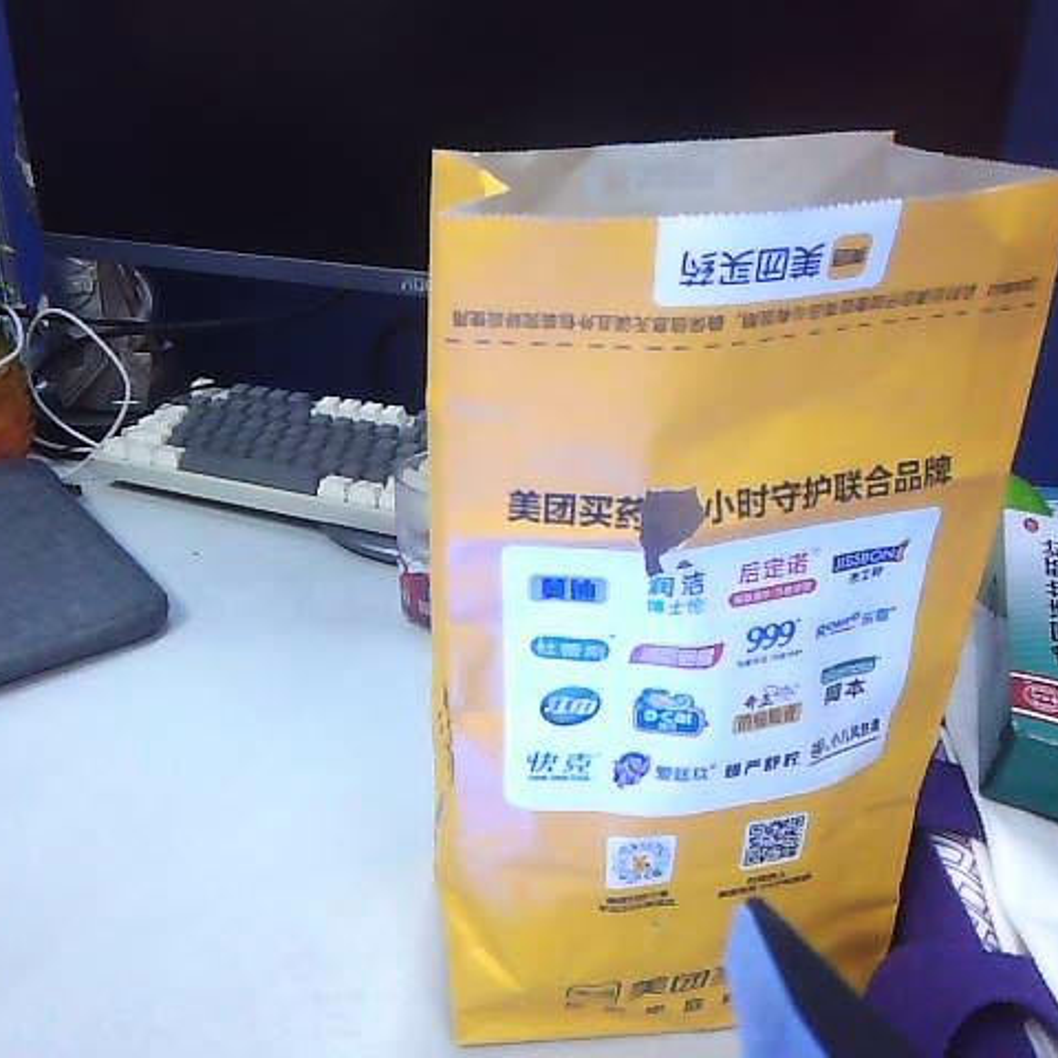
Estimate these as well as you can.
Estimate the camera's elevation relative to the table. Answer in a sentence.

It's 12.2 inches up.

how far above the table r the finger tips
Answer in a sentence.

I'd estimate 9.3 inches.

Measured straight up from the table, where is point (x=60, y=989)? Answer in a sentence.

Its height is 0.0 inches.

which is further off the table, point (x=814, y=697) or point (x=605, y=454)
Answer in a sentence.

Point (x=605, y=454) is higher.

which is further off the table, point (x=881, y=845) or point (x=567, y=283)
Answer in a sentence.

Point (x=567, y=283) is higher.

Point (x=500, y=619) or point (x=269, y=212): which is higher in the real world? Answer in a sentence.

It's point (x=269, y=212).

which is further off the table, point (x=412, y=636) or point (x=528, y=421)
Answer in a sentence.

Point (x=528, y=421) is higher.

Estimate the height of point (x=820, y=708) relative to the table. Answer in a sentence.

Its height is 5.6 inches.

